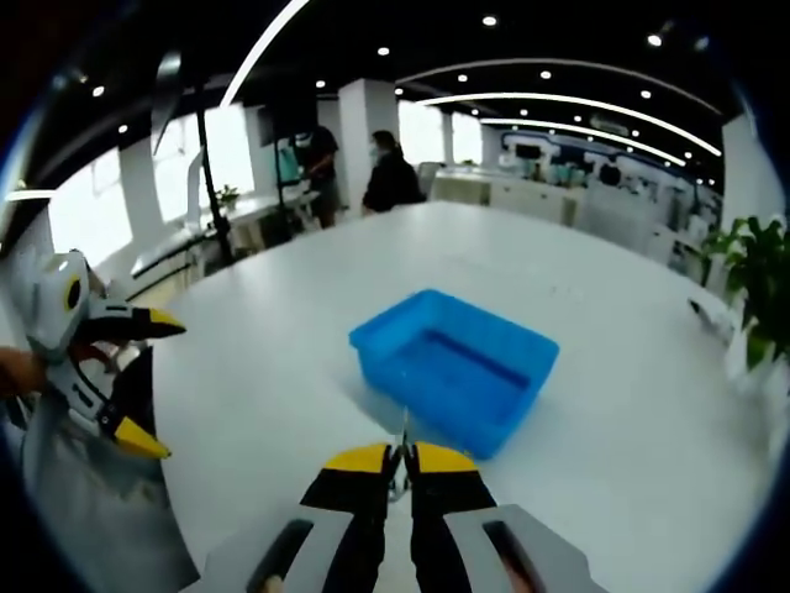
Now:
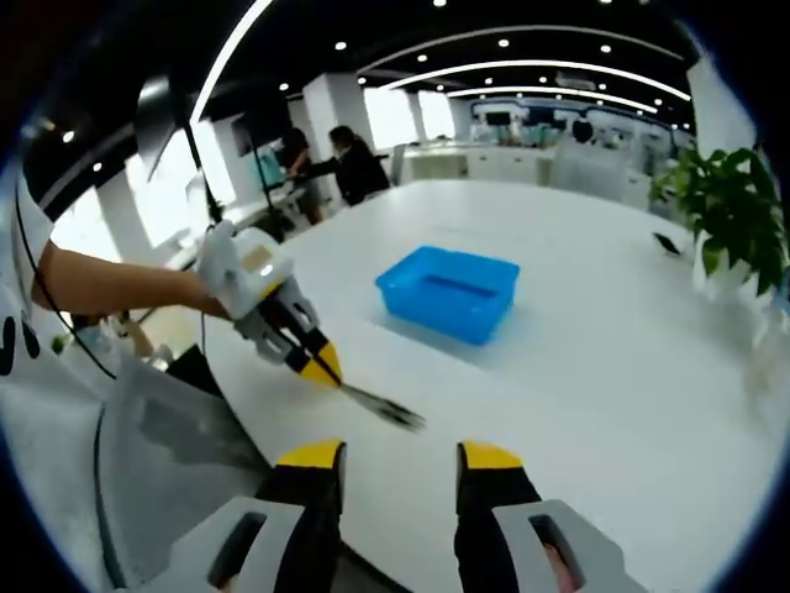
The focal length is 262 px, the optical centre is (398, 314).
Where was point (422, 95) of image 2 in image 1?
[456, 117]
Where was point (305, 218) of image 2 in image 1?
[317, 221]
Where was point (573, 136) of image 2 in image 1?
[600, 180]
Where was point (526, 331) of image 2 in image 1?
[550, 440]
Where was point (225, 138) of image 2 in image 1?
[251, 125]
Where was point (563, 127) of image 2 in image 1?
[590, 170]
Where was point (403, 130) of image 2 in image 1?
[431, 149]
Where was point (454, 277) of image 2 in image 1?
[466, 340]
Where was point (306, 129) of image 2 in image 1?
[336, 131]
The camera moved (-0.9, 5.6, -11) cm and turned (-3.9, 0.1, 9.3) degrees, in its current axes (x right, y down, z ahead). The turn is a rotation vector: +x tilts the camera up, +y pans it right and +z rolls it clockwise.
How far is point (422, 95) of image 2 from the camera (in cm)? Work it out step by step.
Same point in image 1: (456, 117)
Lens distortion: too large to triangulate
Depth ≈ 430.3 cm
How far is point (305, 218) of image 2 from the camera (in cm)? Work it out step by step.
Same point in image 1: (317, 221)
Lens distortion: too large to triangulate
Depth ≈ 247.2 cm
